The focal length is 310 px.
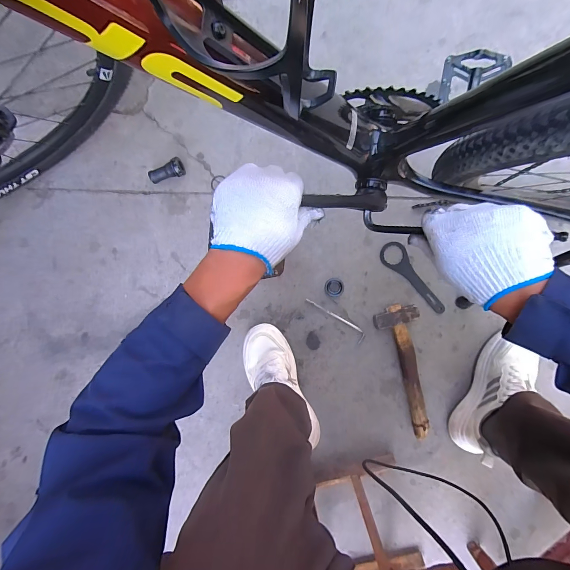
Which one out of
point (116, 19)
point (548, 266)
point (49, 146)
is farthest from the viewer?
point (49, 146)

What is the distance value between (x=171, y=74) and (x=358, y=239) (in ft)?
1.845

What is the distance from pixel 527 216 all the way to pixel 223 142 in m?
0.625

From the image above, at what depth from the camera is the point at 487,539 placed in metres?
0.683

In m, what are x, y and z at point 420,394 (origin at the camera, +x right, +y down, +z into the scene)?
(0.297, 0.239, 0.674)

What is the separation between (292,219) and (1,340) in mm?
843

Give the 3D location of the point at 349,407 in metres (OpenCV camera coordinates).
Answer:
(0.149, 0.282, 0.709)

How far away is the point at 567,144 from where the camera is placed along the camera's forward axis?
0.261 meters

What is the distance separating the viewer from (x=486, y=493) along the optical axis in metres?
0.688

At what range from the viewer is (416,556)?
68.7 cm

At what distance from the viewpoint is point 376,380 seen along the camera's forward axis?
0.709 m

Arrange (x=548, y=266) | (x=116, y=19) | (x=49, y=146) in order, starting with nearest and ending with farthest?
(x=116, y=19), (x=548, y=266), (x=49, y=146)

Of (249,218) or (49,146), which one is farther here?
(49,146)

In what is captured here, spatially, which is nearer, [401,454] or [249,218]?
[249,218]

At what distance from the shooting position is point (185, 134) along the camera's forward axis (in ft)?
2.352

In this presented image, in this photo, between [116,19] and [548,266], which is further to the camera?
[548,266]

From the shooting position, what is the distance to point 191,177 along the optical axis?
716 mm

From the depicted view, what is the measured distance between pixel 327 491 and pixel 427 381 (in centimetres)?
34.8

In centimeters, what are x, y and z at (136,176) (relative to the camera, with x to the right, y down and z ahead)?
(-34.4, -25.1, 71.5)

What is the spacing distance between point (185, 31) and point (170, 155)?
1.983ft

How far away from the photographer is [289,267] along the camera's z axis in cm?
70.6

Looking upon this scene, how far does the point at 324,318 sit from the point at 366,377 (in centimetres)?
16.7

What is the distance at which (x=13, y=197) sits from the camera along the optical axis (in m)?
0.676
